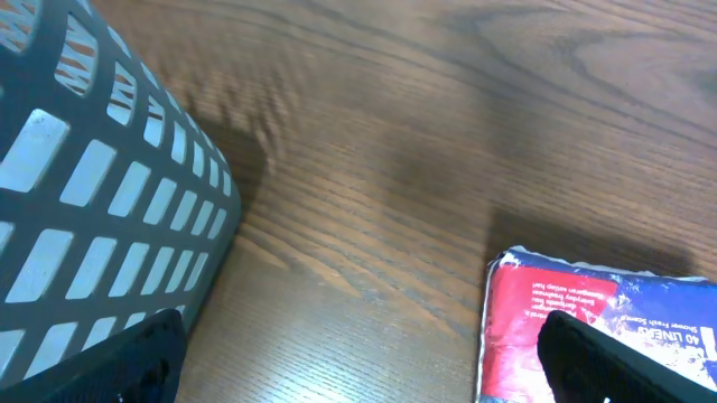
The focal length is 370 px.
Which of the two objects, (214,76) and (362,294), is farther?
(214,76)

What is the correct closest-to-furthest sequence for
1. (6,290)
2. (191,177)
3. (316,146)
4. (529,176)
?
(6,290)
(191,177)
(529,176)
(316,146)

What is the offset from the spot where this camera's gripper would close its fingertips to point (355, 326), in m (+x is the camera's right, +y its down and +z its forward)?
(-0.003, 0.058, 0.176)

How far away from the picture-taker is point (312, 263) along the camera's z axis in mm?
286

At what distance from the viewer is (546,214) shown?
0.905ft

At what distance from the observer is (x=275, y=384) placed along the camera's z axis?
268 millimetres

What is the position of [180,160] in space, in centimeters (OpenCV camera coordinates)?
(-9.3, -2.2, 18.6)

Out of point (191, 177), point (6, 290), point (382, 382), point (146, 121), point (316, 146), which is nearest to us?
point (6, 290)

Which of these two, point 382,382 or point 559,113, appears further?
point 559,113

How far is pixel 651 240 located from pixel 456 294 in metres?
0.148

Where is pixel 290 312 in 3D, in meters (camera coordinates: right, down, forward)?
(-0.054, 0.084, 0.279)

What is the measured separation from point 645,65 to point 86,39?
14.80 inches

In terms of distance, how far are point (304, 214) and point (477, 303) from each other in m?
0.150

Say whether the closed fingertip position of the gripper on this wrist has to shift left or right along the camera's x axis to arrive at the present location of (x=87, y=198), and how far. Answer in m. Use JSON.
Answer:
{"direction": "left", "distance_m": 0.102}

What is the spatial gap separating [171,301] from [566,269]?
0.781ft

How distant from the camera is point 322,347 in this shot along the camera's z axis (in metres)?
0.270

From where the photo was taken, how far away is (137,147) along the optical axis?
0.495ft

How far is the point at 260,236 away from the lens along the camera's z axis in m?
0.296

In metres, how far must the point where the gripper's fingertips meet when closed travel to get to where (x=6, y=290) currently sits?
0.115

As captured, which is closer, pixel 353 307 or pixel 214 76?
pixel 353 307

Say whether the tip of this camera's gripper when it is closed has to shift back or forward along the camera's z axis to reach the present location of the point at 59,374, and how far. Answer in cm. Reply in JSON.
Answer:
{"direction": "back", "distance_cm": 3.4}

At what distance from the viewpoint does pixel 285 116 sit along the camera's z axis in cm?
32.1

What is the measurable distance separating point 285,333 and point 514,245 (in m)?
0.186

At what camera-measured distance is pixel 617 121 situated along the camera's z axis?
0.287 metres

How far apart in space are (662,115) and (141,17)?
48.7cm

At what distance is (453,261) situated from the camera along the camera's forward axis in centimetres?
27.5

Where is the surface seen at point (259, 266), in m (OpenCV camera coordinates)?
(-0.082, 0.051, 0.290)
